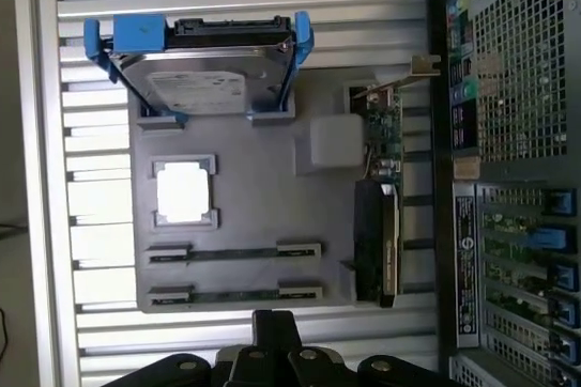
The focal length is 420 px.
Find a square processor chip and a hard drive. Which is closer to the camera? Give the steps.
Square processor chip: at (183, 192), depth ~ 35.4 cm
Hard drive: at (205, 82), depth ~ 26.8 cm
Comparison: 26.8 < 35.4
Answer: hard drive
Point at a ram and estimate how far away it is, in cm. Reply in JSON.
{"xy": [231, 295], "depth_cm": 36.7}
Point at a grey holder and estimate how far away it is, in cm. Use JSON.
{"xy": [329, 210], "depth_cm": 36.6}
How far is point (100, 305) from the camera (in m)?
0.375
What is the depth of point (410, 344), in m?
0.374
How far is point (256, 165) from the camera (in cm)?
36.7
